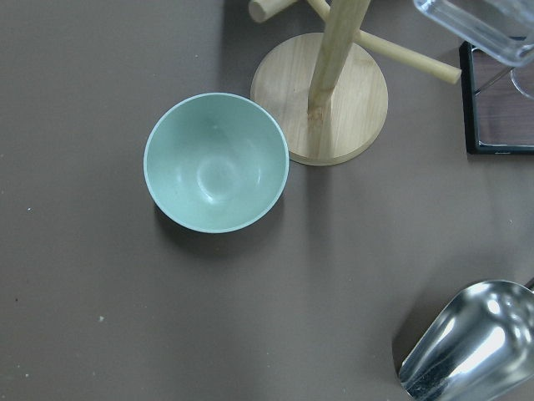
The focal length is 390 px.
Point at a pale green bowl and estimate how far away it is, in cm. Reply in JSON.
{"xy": [218, 156], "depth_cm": 41.1}
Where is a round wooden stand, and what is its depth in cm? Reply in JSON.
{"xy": [356, 112], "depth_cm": 41.9}
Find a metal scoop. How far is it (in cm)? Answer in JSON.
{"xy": [473, 354], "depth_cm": 37.0}
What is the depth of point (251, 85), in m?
0.43
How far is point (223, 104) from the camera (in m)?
0.38
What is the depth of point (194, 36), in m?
0.44
